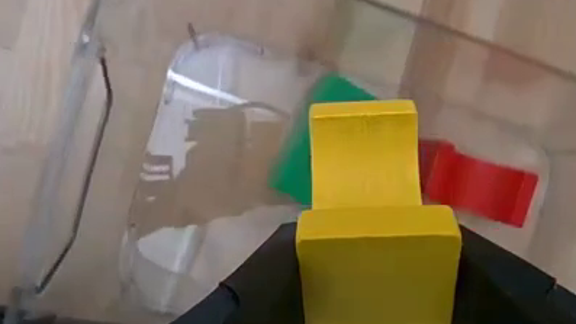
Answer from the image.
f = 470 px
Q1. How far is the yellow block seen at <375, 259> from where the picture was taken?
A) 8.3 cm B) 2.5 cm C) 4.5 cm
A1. A

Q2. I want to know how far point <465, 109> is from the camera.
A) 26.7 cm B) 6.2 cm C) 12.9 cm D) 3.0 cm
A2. A

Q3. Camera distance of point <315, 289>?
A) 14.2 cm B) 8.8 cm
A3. B

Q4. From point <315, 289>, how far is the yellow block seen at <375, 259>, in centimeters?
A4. 1.3 cm.

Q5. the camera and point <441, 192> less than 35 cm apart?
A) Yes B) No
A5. A

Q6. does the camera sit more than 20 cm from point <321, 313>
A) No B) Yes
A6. A

